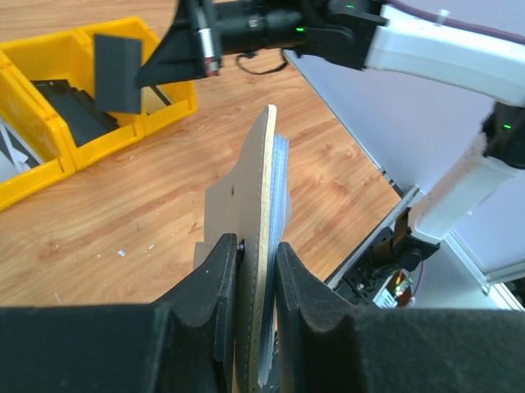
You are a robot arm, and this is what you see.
Are the gripper fingertips closer than 7 cm to the holder seen at 266,189?
[A] Yes [B] No
A
